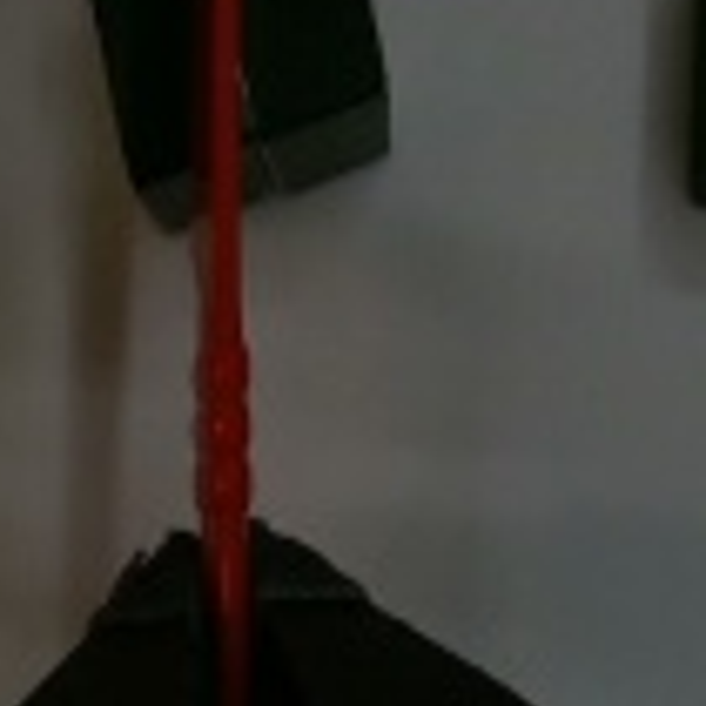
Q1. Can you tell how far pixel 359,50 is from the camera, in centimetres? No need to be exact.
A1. 16

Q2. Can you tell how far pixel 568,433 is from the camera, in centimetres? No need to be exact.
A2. 19

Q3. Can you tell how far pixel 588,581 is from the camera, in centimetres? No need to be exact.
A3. 19

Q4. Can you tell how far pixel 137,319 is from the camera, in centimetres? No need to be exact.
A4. 19

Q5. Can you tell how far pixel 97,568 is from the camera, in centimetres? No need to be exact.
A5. 19

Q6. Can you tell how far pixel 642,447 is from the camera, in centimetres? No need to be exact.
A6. 19

